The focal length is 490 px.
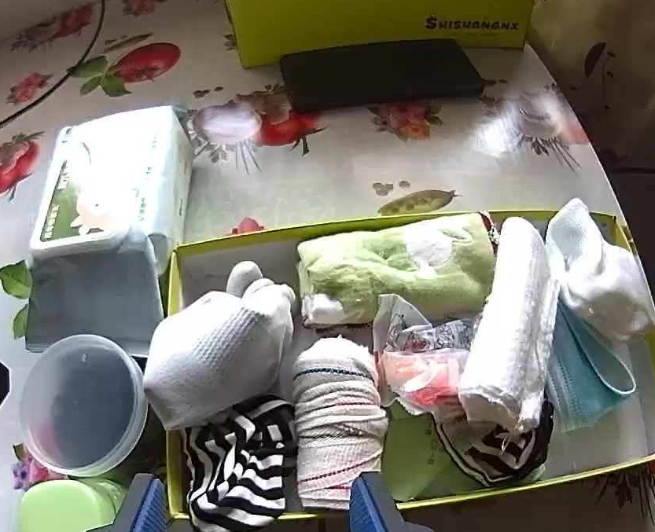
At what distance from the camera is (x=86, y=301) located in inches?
9.72

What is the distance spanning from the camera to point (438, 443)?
23.6cm

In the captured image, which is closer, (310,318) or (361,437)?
(361,437)

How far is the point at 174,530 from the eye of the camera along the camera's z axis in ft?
0.734

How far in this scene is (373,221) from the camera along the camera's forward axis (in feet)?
0.907

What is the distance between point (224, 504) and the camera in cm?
18.5

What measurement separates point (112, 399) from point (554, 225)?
0.257m

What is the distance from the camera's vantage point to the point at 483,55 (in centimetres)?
41.8

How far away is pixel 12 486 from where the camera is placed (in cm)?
23.2

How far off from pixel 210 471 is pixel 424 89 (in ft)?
1.064

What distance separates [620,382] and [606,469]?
49 mm

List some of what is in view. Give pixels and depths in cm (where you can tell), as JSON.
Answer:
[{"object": "shallow yellow-green tray", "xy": [641, 456]}, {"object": "white glove", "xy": [212, 357], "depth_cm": 21.0}, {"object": "folded green plush towel", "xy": [401, 267], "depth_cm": 25.6}, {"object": "rolled white cloth", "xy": [507, 338], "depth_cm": 19.5}, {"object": "pale blue face mask", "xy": [590, 369], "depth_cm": 23.5}, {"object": "bunched white sock", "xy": [605, 283], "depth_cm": 22.9}]

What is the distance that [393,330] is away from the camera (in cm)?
23.6

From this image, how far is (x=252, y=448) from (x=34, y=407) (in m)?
0.113

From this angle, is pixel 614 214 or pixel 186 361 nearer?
pixel 186 361

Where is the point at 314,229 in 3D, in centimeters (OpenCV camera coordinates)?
(-0.7, -2.1, 27.7)

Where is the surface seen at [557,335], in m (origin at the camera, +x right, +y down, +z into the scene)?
(0.127, 0.032, 0.244)

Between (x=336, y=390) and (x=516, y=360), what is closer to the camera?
(x=516, y=360)
